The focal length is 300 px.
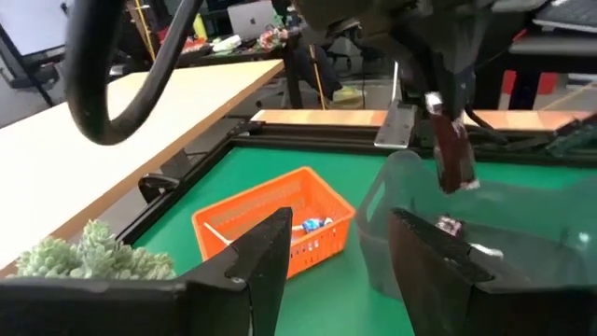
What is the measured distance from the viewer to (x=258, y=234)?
0.081 metres

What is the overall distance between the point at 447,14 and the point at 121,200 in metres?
0.542

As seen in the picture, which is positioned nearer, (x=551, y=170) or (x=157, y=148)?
(x=551, y=170)

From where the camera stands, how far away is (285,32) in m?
1.972

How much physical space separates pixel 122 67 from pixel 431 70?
8.047ft

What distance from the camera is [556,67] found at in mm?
605

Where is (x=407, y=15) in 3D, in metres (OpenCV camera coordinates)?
(0.064, -0.094, 0.181)

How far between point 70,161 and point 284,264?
29.02 inches

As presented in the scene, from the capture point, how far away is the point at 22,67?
2.886 meters

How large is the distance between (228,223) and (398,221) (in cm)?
29.9

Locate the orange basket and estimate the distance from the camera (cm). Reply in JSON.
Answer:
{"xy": [298, 194], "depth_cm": 39.4}

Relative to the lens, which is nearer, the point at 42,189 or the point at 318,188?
the point at 318,188

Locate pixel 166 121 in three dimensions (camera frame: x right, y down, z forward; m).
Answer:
(-0.328, -0.120, 0.733)

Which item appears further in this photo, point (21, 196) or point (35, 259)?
point (21, 196)

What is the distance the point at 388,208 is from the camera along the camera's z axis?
0.346 meters

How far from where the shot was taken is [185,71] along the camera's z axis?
118.5cm

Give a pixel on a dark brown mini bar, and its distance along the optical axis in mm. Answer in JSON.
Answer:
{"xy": [453, 160], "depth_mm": 208}

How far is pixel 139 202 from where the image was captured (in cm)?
51.2

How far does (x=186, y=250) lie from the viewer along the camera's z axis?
382 mm
